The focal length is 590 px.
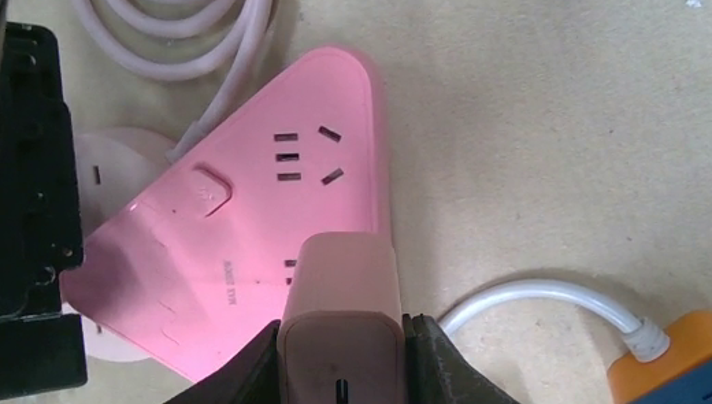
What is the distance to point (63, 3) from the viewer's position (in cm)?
26.6

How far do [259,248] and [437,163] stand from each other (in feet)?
0.26

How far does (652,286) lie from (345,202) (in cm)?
12.0

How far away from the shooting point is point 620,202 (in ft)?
0.69

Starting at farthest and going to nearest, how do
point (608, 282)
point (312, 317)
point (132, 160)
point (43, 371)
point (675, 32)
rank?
1. point (132, 160)
2. point (608, 282)
3. point (675, 32)
4. point (43, 371)
5. point (312, 317)

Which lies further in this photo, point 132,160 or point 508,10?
point 132,160

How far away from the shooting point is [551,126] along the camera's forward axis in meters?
0.21

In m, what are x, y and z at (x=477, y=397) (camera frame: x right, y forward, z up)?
(0.020, 0.092, -0.031)

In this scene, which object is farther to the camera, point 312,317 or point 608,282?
point 608,282

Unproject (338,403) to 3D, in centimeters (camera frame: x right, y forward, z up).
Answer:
(-0.4, 12.3, -4.3)

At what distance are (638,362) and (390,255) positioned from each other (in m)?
0.12

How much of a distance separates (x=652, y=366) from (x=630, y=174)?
0.226 ft

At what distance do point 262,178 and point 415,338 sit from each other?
0.09 metres

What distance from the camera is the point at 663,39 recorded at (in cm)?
19.6

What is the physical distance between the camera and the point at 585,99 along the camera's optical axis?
0.680ft

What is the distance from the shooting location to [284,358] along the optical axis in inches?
4.75

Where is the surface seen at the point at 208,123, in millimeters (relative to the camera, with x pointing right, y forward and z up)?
(-60, 247, 32)

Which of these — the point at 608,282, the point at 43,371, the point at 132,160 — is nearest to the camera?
the point at 43,371

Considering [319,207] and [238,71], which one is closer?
[319,207]

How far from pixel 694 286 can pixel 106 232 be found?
216mm

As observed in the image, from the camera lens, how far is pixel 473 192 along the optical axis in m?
0.23

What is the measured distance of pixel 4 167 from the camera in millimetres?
158

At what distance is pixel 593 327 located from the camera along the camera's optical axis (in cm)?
22.1
